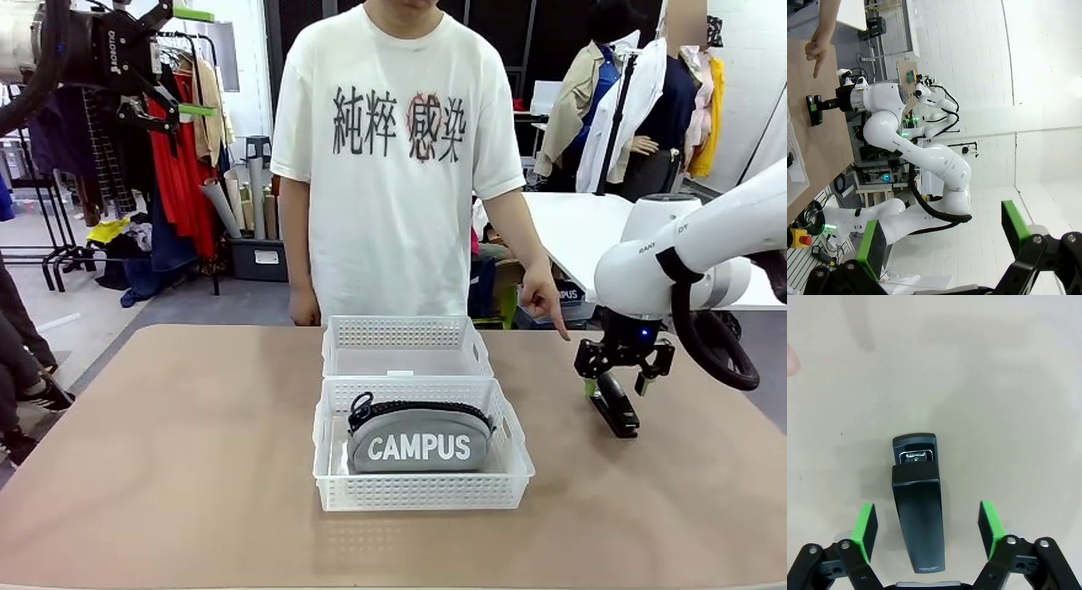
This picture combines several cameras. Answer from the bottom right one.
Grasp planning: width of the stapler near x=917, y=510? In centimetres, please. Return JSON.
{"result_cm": 2.6}

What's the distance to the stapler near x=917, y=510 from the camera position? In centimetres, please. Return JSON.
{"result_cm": 12.9}

